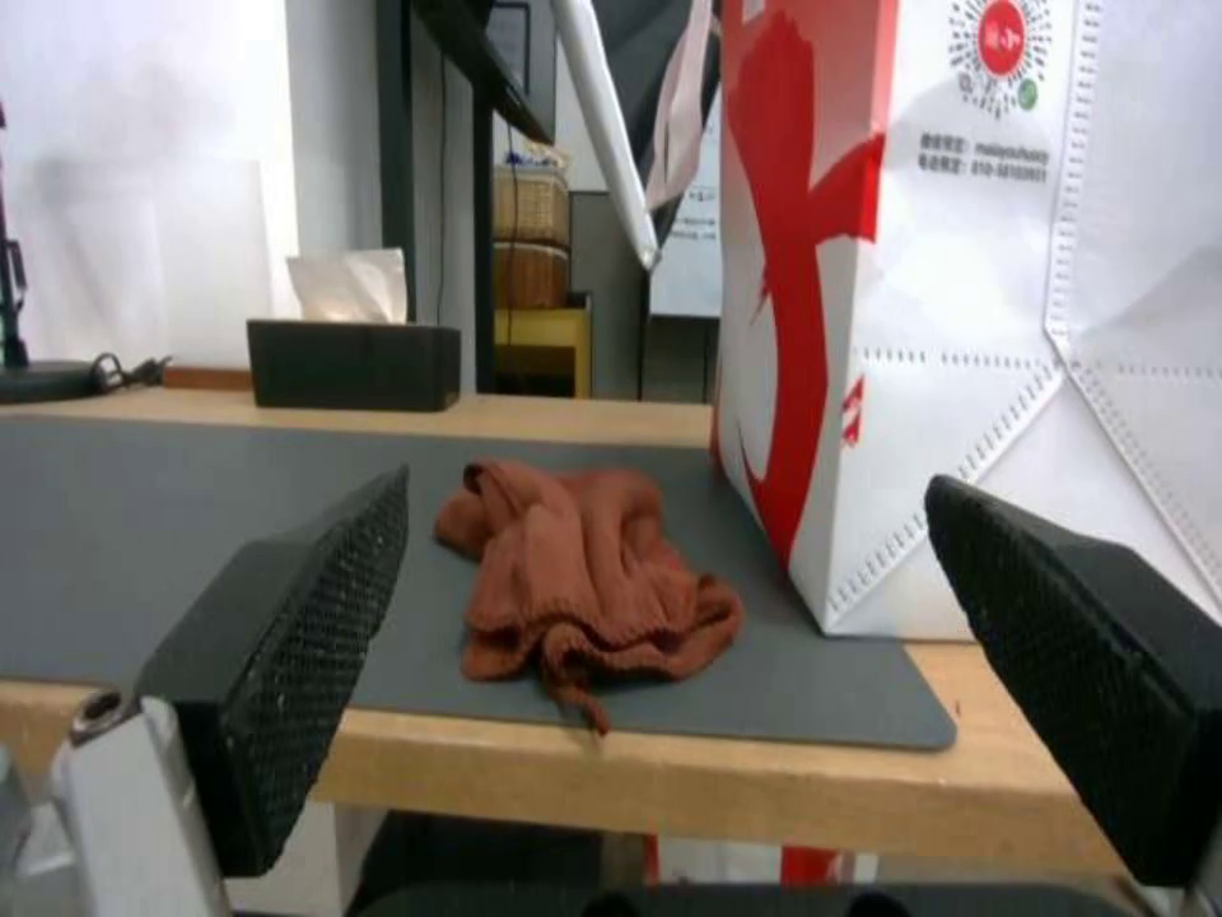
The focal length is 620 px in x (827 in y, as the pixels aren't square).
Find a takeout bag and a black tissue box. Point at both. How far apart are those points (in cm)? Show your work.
Takeout bag: at (974, 186), depth ≈ 26.3 cm
Black tissue box: at (307, 364), depth ≈ 76.7 cm
Gap across the image ≈ 53.3 cm
Depth gap = 76.7 - 26.3 = 50.4 cm
Total distance = √(gap across the image² + depth gap²) = √(53.3² + 50.4²) = 73.4 cm
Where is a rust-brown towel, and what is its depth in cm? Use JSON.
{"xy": [587, 594], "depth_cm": 26.2}
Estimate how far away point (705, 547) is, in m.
0.398
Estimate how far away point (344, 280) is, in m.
0.780
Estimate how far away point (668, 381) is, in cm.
271.7
